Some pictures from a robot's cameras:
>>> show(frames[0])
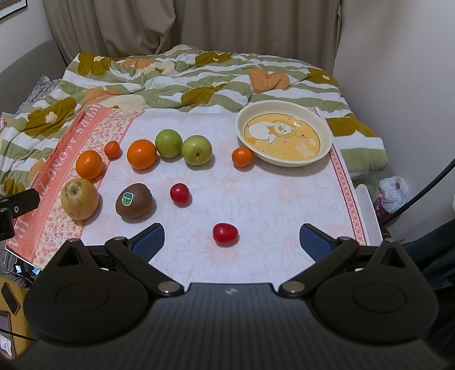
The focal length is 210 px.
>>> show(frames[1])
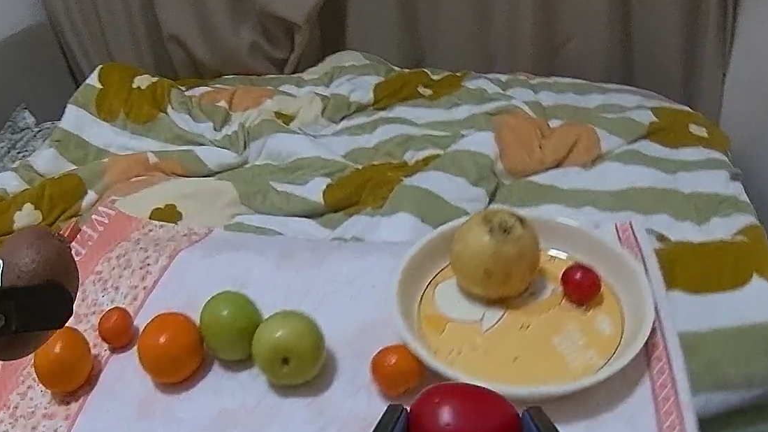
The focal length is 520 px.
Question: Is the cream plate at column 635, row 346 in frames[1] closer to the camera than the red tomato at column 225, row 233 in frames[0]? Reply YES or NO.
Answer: NO

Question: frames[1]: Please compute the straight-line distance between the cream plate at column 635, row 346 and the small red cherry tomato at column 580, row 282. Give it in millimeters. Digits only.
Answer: 81

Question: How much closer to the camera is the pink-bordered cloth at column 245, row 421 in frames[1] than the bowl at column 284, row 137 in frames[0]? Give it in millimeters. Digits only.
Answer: 86

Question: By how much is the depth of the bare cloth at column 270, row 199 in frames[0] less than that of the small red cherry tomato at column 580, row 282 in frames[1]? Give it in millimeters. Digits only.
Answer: 67

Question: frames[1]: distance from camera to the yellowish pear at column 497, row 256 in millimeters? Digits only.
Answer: 389

